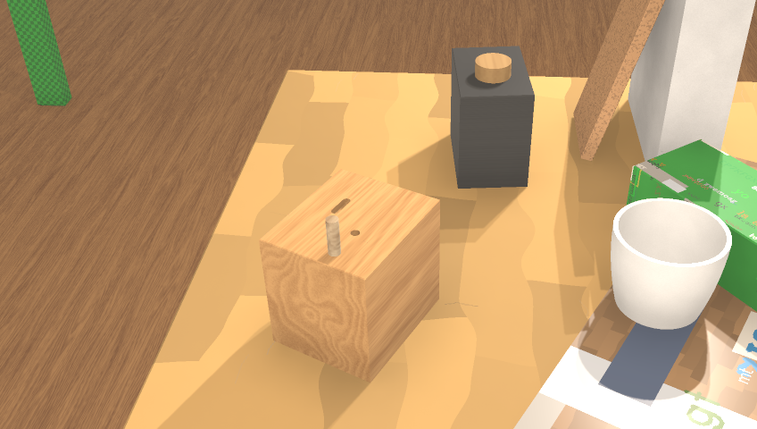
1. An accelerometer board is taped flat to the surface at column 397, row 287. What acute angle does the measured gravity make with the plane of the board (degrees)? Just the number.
0
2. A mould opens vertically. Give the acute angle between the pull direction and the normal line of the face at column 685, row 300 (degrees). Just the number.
82
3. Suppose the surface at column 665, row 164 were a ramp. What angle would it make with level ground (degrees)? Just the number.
0
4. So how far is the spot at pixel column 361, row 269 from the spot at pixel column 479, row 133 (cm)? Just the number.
20.1
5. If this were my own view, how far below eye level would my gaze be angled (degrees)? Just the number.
36
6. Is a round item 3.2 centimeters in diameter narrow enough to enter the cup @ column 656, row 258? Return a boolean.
True
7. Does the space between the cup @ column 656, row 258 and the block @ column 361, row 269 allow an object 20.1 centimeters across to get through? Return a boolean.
False
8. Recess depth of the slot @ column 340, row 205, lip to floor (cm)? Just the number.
0.4
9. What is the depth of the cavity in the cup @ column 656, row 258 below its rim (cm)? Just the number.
5.1
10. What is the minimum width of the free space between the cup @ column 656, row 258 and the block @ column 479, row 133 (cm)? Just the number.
11.0
